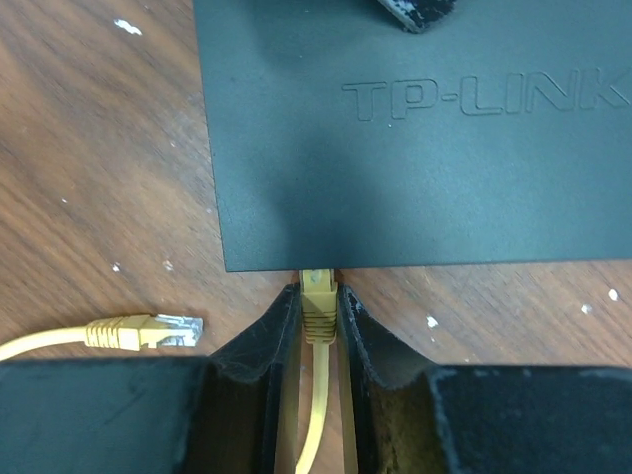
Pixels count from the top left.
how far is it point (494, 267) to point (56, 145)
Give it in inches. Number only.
6.7
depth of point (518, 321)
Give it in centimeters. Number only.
15.0
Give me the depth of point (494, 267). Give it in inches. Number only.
5.7
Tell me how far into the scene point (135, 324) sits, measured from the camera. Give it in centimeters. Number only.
15.7
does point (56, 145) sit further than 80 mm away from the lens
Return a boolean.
True
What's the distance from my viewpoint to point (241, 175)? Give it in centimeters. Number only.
11.4
